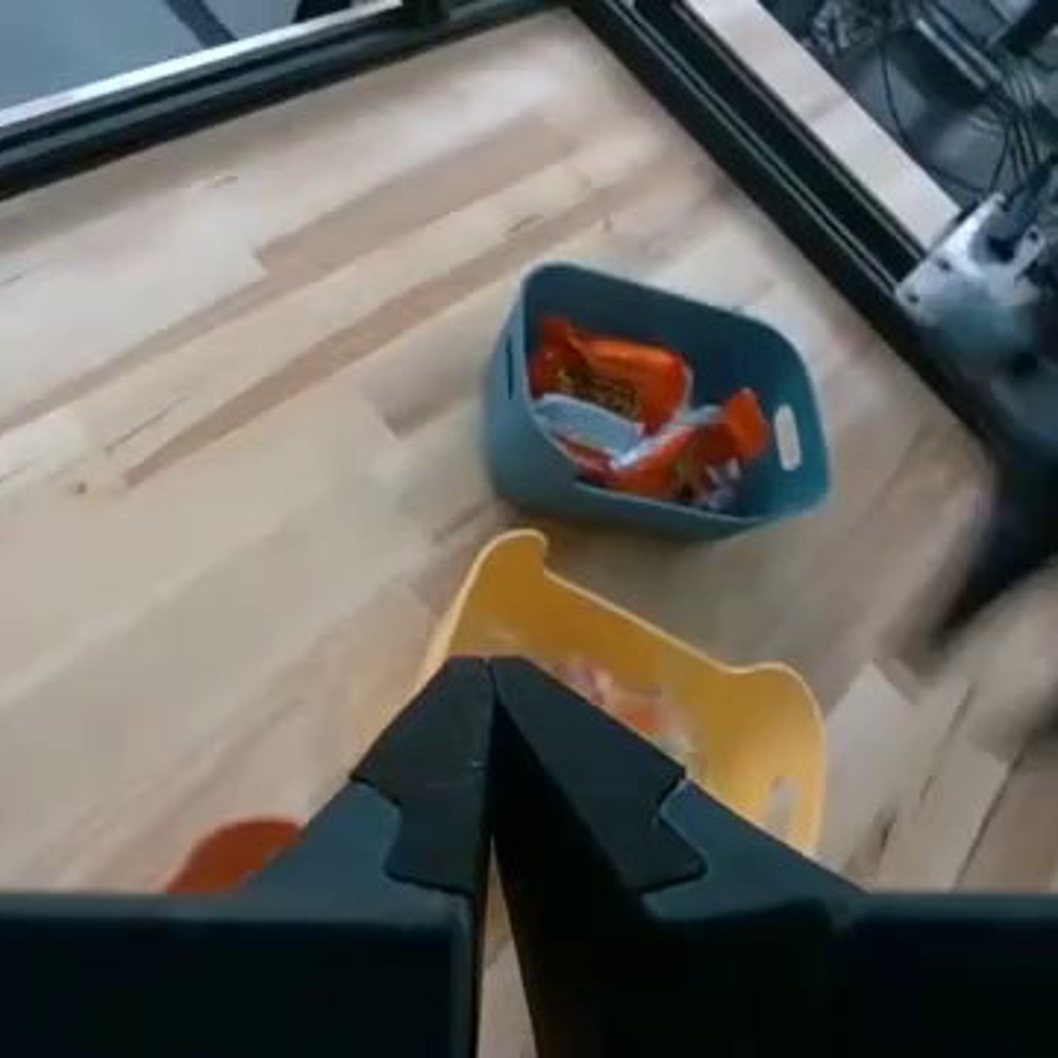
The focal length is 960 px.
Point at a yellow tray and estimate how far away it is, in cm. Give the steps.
Pixel: (745, 709)
Edge pixels: (458, 597), (825, 762)
Apparent size = √((825 - 458)² + (762 - 597)²) = 402 px
Actual size ≈ 15.2 cm
Distance = focal length · actual size / apparent size = 960 · 15.2 / 402 = 36.3 cm
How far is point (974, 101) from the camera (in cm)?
221.5
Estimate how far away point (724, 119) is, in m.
0.601
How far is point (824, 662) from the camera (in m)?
0.461
